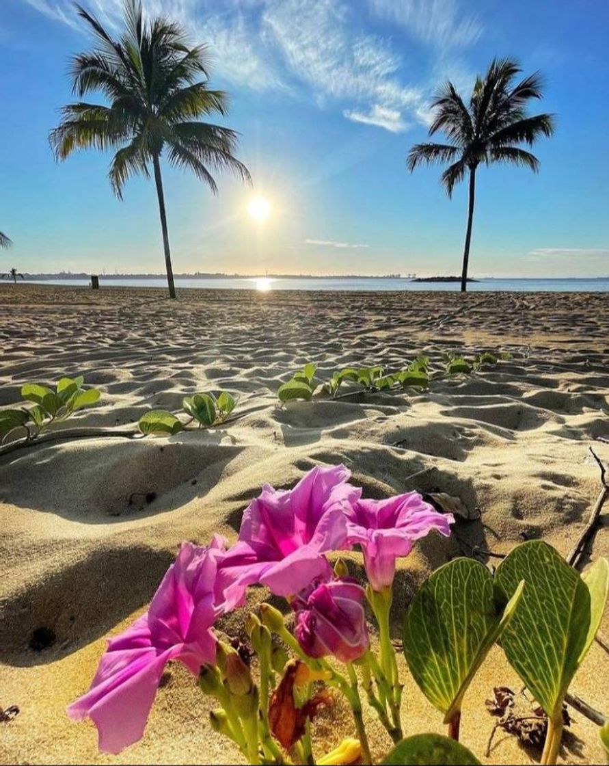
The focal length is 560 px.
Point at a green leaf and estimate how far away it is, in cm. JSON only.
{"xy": [454, 630], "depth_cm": 19.1}
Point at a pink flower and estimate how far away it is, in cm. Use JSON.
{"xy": [158, 645], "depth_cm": 18.0}
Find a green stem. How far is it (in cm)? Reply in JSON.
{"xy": [387, 653], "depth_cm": 20.0}
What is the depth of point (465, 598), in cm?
19.1
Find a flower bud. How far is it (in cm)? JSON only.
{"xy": [332, 619], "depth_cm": 17.2}
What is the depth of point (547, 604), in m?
0.19
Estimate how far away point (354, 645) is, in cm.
17.1
